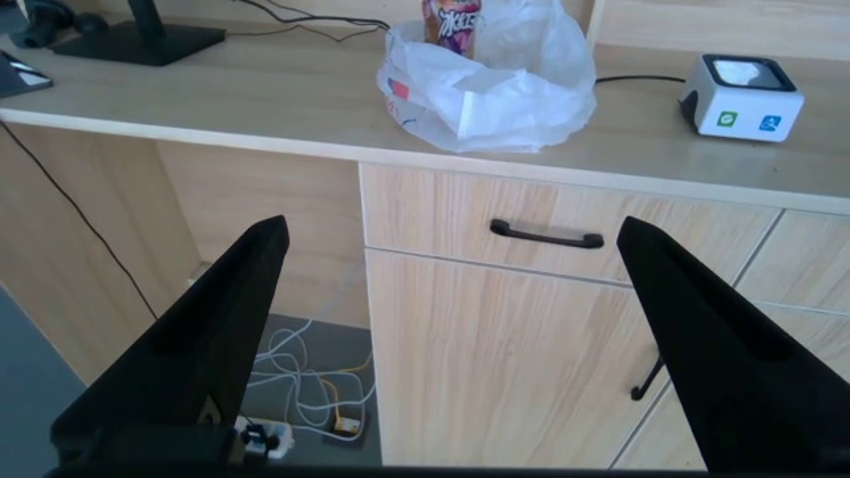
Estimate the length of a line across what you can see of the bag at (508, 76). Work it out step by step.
Actual size ≈ 22.1 cm
Endpoints: (377, 76), (595, 76)
Apparent size = 595 − 377 = 218 px
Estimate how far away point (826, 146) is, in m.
0.46
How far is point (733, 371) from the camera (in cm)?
8.2
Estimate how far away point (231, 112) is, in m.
0.50
